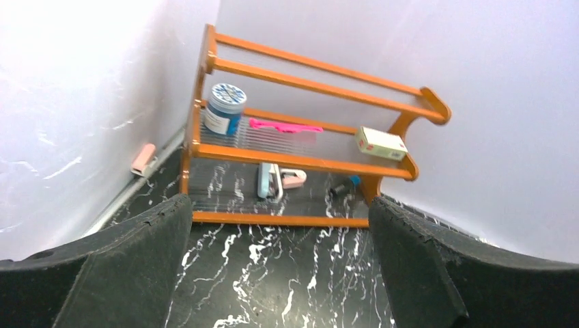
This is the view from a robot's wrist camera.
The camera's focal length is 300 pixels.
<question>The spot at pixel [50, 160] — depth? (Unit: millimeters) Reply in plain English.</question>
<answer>The depth of the spot at pixel [50, 160] is 355 millimeters.</answer>
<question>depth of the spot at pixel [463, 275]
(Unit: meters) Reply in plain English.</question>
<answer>The spot at pixel [463, 275] sits 0.072 meters from the camera.</answer>
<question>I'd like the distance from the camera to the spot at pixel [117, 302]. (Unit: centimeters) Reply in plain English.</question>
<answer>The spot at pixel [117, 302] appears at a camera distance of 8.5 centimeters.</answer>
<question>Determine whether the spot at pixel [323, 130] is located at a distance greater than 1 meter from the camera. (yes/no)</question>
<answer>no</answer>
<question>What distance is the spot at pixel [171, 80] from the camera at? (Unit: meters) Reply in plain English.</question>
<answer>The camera sees the spot at pixel [171, 80] at a depth of 0.593 meters.</answer>
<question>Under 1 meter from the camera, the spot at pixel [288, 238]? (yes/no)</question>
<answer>yes</answer>
